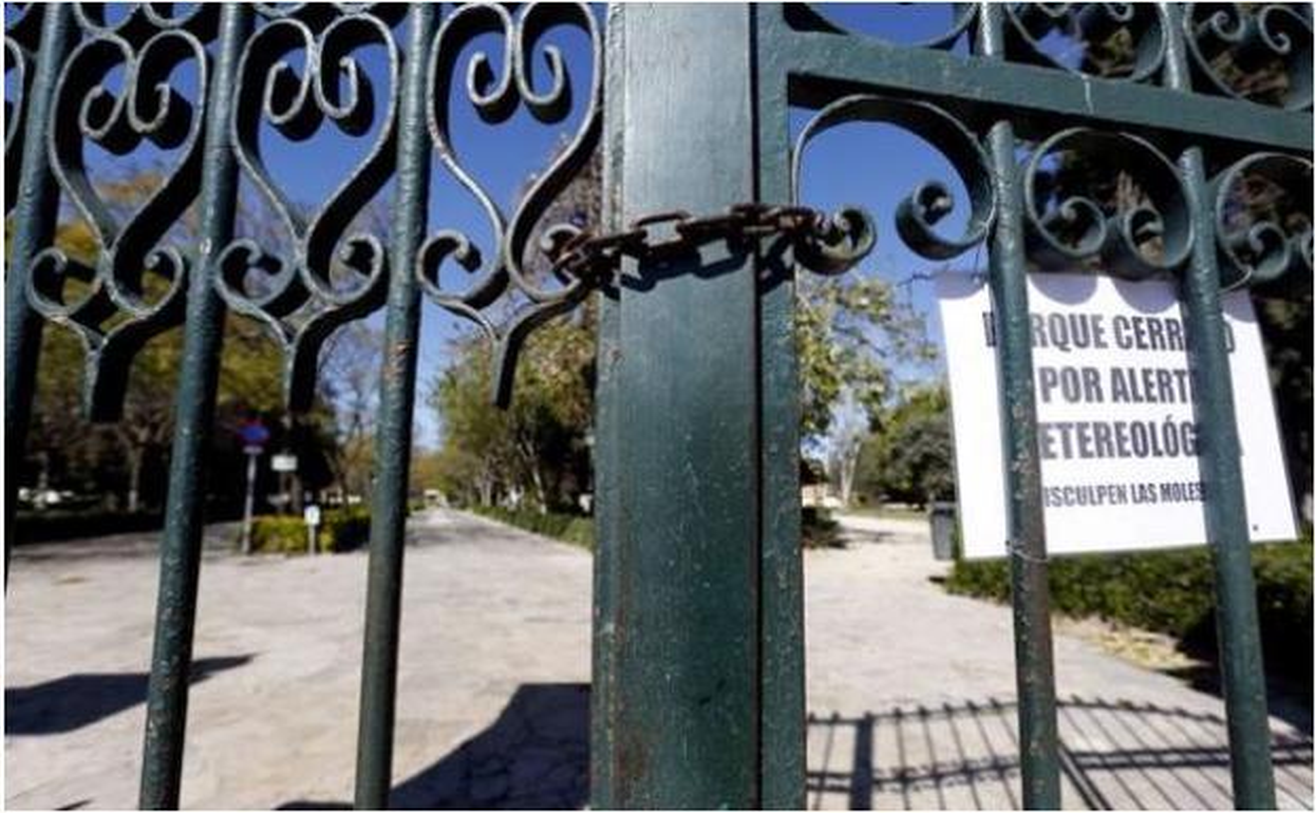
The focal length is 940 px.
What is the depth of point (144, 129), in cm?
82.8
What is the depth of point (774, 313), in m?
0.780
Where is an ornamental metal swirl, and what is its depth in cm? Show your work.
Pixel: (926, 193)
Opposite edges: (822, 108), (987, 231)
Span in pixels = sqrt((987 - 822)^2 + (231 - 108)^2) = 206 px
True span ≈ 17.5 cm
Distance from the camera = focal length * true span / span in pixels = 940 * 17.5 / 206 = 79.9 cm
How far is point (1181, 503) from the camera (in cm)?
81.8
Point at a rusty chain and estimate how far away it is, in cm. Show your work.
Pixel: (685, 237)
Opposite edges: (548, 254), (829, 216)
Span in pixels = sqrt((829 - 548)^2 + (254 - 216)^2) = 284 px
True span ≈ 23.3 cm
Distance from the camera = focal length * true span / span in pixels = 940 * 23.3 / 284 = 77.1 cm
